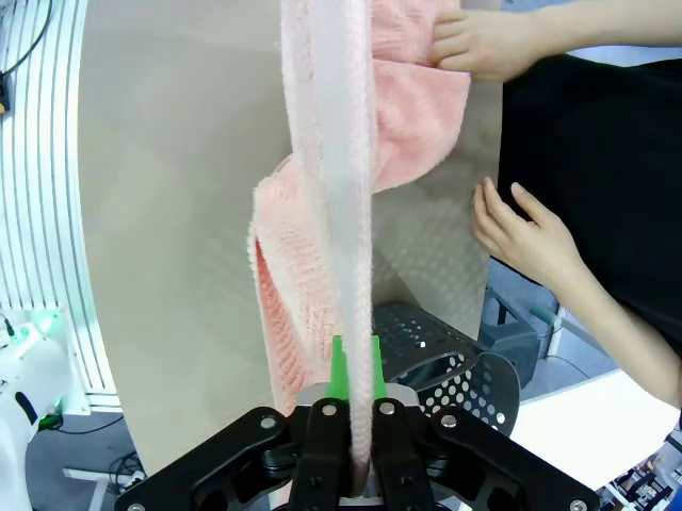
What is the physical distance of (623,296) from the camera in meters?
0.394

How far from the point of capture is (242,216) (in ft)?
1.591

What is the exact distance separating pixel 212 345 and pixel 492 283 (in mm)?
1506

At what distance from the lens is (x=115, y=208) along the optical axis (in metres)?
0.439

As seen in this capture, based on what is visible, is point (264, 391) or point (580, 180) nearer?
point (580, 180)

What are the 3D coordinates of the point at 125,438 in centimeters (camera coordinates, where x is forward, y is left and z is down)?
(153.5, 106.2, 85.8)

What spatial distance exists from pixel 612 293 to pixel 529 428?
49.7 cm

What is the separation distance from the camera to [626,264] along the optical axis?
378 millimetres

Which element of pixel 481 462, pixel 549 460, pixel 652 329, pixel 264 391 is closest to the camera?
pixel 481 462

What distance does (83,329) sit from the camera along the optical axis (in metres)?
0.604

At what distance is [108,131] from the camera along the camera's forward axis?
0.409 m

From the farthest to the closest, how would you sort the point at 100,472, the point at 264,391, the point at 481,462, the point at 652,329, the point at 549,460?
the point at 100,472
the point at 549,460
the point at 264,391
the point at 652,329
the point at 481,462

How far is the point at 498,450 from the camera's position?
83 mm

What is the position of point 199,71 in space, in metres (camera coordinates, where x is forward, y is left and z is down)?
(0.418, 0.179, -0.238)

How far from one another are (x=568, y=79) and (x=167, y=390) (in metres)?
0.750

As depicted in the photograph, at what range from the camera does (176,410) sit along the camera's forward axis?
542 mm

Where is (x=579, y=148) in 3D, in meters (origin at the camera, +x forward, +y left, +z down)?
(0.422, -0.307, -0.148)

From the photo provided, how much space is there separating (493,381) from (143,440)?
56.3 cm

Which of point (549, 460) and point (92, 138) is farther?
point (549, 460)

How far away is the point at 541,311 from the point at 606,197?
1593mm

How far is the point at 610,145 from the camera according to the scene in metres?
0.377

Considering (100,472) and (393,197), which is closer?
(393,197)

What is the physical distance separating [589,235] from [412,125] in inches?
10.57
